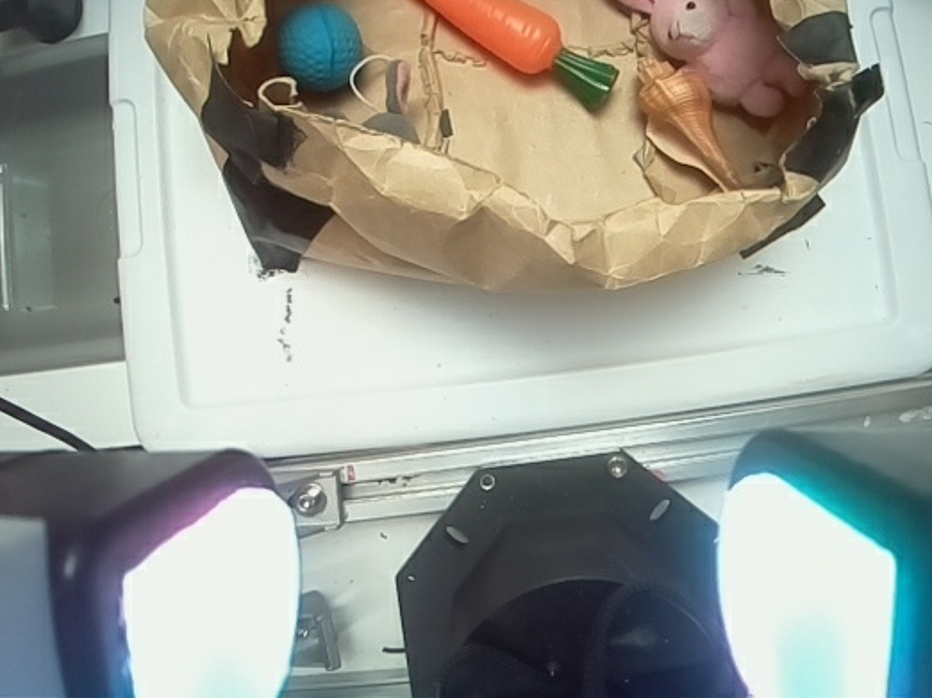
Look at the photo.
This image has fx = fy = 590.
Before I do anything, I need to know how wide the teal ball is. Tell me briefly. Roughly 1.5 inches.
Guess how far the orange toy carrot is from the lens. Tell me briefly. Roughly 11.2 inches from the viewpoint.
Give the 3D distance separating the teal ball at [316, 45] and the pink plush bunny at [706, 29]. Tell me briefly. 7.0 inches
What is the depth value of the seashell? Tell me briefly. 10.5 inches.
